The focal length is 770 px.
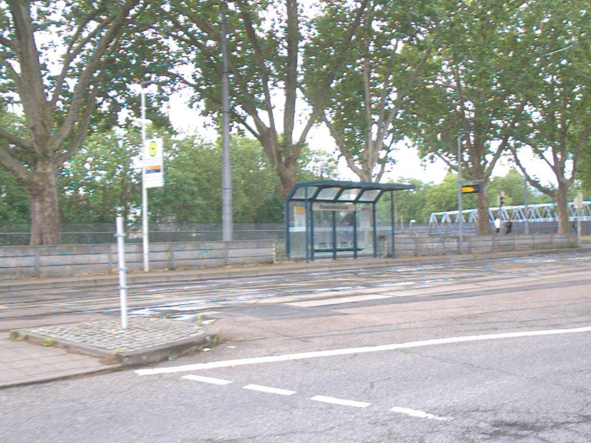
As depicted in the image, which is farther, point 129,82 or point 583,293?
point 129,82

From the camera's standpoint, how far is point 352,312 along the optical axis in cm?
1127

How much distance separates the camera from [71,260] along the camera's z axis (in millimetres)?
20214

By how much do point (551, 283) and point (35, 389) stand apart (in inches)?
460

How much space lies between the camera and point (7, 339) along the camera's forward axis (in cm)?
836

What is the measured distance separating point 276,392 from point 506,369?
2551 millimetres

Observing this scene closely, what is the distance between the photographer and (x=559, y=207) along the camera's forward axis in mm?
52772

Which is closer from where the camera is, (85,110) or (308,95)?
(85,110)

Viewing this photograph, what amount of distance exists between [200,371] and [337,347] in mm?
1894

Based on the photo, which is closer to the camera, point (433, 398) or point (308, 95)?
point (433, 398)

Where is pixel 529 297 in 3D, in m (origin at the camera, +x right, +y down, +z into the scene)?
(4.11, 1.27, 13.37)

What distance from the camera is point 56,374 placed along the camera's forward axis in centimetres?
688

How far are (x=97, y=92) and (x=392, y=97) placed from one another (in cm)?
2047

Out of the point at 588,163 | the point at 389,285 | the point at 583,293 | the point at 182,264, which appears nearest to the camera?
the point at 583,293

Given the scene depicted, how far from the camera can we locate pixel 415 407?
591 centimetres

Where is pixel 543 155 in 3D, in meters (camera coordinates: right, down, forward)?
(17.18, -4.36, 52.92)

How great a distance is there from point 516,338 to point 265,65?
2345 cm

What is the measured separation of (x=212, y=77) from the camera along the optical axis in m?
32.7

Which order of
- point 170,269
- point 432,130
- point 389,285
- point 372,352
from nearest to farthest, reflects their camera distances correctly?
point 372,352 → point 389,285 → point 170,269 → point 432,130

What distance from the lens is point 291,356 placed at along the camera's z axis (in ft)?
26.3

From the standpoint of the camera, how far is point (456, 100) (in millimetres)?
48687

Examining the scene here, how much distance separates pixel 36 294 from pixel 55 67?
17647 millimetres

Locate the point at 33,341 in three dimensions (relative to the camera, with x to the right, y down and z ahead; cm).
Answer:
(-282, 123, 832)
